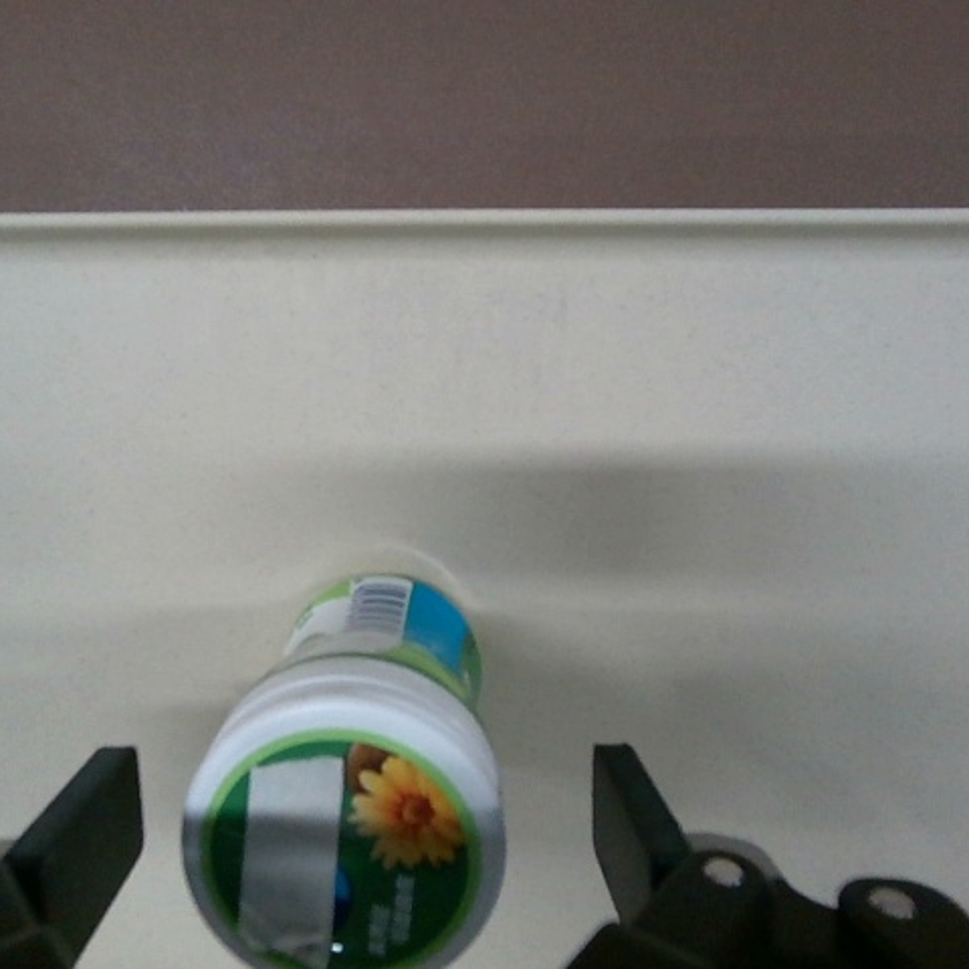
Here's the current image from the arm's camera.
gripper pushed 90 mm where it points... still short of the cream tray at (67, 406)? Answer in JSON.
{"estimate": false}

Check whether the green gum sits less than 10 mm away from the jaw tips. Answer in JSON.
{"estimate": false}

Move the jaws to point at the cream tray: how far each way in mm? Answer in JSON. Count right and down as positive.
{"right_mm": -82, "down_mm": -67}

